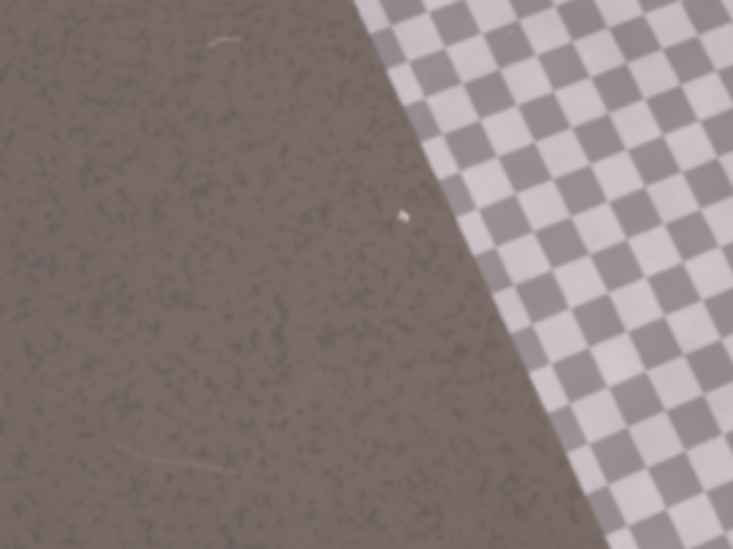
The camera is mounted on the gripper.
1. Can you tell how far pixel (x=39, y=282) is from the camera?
The distance between the camera and pixel (x=39, y=282) comes out to 22.2 cm.
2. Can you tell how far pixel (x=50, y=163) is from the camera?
The distance between the camera and pixel (x=50, y=163) comes out to 22.7 cm.
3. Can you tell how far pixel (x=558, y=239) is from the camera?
The distance between the camera and pixel (x=558, y=239) comes out to 104.2 cm.
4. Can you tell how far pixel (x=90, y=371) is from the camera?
The distance between the camera and pixel (x=90, y=371) comes out to 22.0 cm.
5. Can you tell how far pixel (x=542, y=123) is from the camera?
The distance between the camera and pixel (x=542, y=123) comes out to 106.2 cm.
